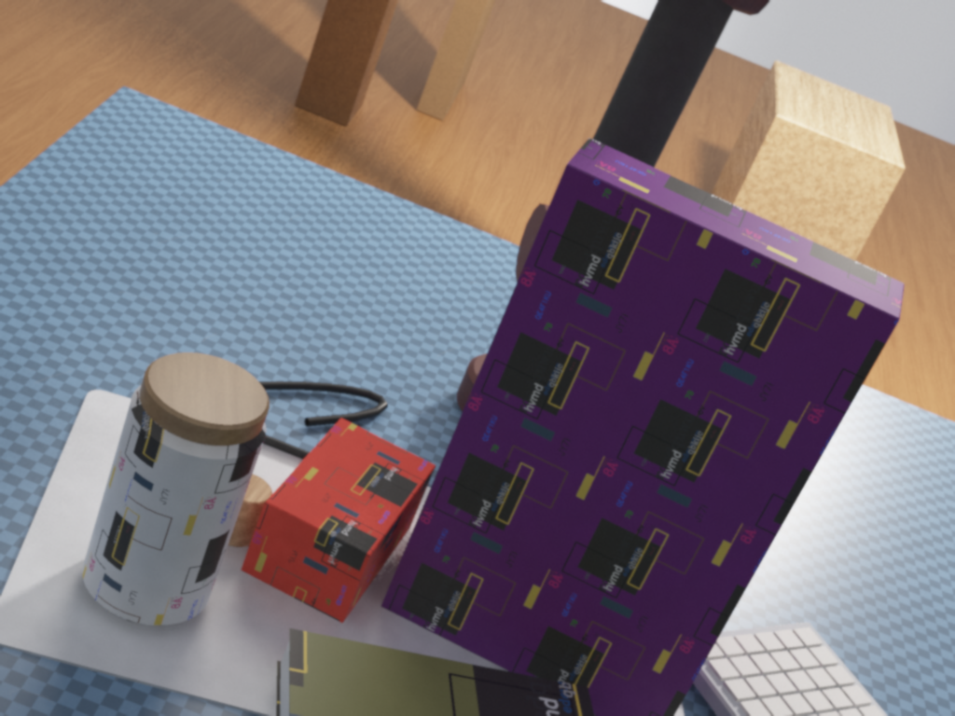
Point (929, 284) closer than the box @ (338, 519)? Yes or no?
no
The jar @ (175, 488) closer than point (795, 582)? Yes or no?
yes
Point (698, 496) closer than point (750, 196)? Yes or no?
yes
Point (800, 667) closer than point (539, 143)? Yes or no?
yes
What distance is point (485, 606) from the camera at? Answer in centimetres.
96.8
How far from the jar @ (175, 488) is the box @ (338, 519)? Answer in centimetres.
13.8
